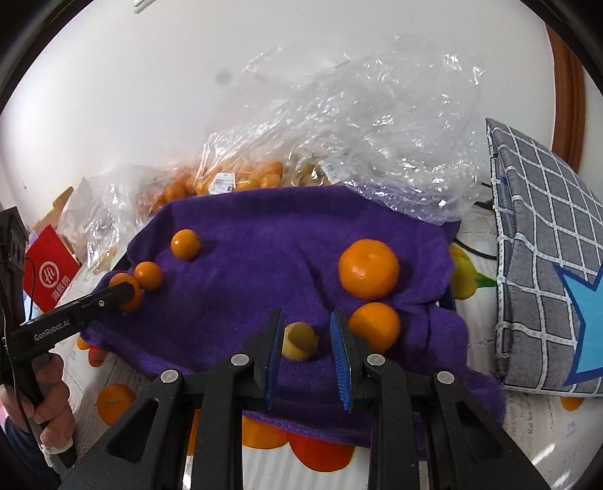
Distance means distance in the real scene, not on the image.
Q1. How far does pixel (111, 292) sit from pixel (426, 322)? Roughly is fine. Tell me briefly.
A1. 10 inches or so.

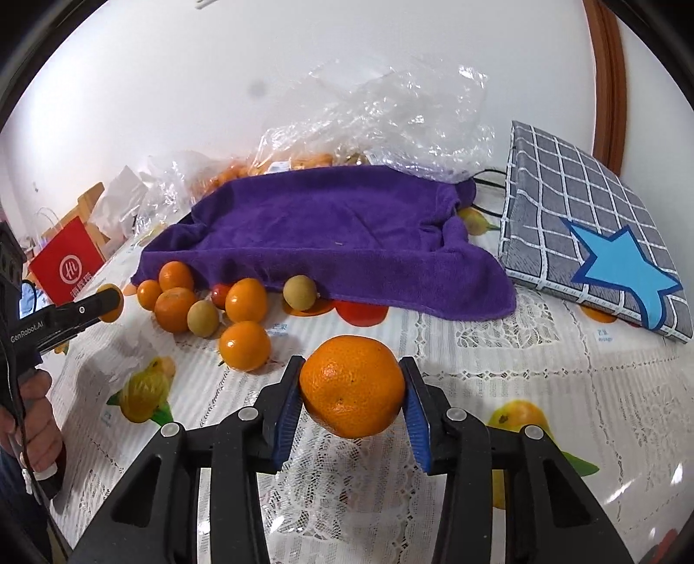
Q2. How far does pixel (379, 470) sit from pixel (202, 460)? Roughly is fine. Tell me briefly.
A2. 3 inches or so.

